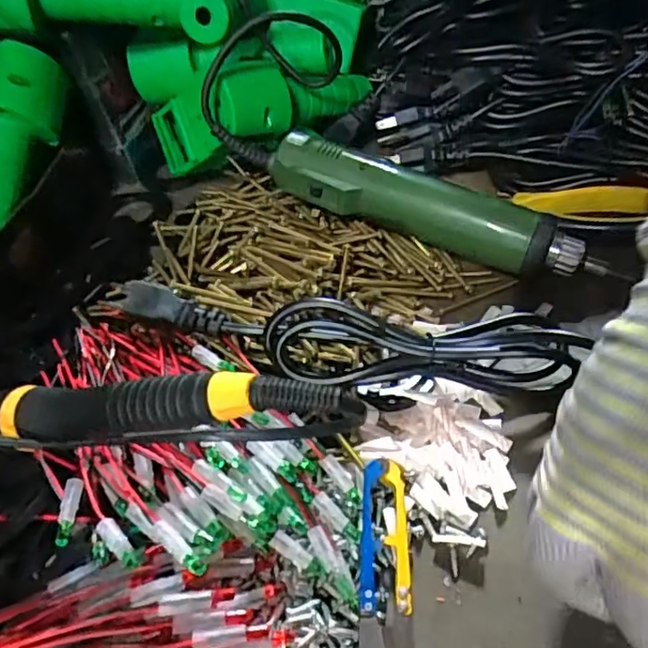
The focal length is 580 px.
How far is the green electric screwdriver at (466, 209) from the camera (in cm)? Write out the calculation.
Edges: (271, 158), (628, 278)
Real size across the line of sight ≈ 23.6 cm
Size in pixels = √((628 − 271)² + (278 − 158)²) = 377 px
Depth = focal length × real size / size in pixels = 580 × 23.6 / 377 = 36.3 cm
